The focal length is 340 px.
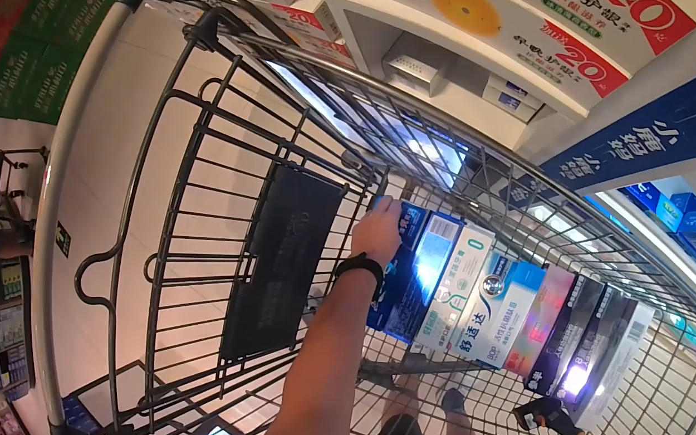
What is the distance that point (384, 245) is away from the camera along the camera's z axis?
0.485m

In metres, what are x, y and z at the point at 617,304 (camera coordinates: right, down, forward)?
(0.446, 0.134, 0.429)

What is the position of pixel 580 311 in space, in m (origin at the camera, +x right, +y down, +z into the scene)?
(0.375, 0.145, 0.448)

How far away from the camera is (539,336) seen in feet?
1.567

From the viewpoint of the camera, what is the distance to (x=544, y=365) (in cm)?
46.3

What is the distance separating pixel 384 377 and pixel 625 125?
62.9 cm

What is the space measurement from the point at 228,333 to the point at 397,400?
34.6cm

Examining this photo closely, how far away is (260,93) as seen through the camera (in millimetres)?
1248

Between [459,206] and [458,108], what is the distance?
32.9 cm

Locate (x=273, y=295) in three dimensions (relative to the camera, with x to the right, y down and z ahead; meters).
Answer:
(-0.106, 0.104, 0.463)

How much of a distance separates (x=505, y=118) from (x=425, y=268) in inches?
11.70

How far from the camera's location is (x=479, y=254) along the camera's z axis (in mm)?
515

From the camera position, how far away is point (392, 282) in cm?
57.1

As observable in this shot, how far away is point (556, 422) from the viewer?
448 mm

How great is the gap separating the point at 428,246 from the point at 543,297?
215 millimetres

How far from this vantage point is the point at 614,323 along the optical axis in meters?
0.425

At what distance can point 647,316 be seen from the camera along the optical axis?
377 mm
